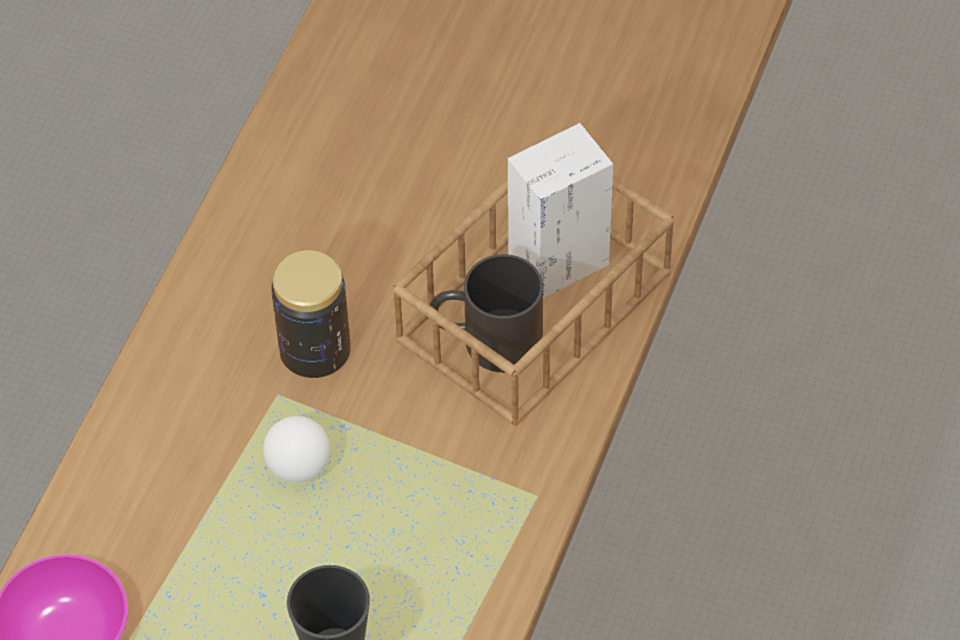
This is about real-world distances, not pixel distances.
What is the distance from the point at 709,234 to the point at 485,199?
113.9cm

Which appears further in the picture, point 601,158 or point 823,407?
point 823,407

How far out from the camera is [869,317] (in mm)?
3821

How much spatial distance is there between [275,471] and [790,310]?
1306mm

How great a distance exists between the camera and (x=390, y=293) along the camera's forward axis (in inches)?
112.90

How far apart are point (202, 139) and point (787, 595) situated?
1121 mm

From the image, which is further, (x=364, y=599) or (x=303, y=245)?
(x=303, y=245)

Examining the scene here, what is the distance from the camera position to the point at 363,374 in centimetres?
280.9

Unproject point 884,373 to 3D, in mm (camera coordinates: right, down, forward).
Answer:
(560, 74, 3767)

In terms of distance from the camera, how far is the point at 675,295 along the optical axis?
3847 mm

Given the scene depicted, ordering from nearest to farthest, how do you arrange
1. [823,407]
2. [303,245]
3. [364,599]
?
[364,599] < [303,245] < [823,407]

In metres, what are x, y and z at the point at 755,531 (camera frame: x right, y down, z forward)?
(0.367, 0.282, 3.625)

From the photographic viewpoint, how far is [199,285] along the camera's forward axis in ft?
9.438

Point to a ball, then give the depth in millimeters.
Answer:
[296, 449], 2685 millimeters

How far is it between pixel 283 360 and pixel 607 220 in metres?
0.364

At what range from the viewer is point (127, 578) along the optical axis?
2675 millimetres

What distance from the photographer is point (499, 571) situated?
8.774 feet

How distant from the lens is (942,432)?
371.0 cm

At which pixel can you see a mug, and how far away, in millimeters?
(501, 306), 2845 millimeters
